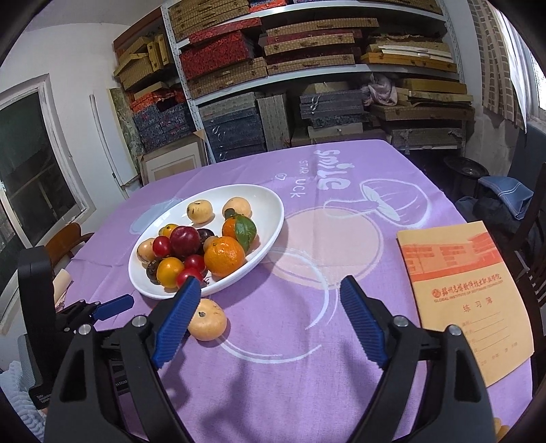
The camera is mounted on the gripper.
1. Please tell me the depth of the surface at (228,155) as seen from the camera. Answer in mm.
1405
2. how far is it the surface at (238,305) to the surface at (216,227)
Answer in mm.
160
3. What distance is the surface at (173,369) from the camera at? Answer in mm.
160
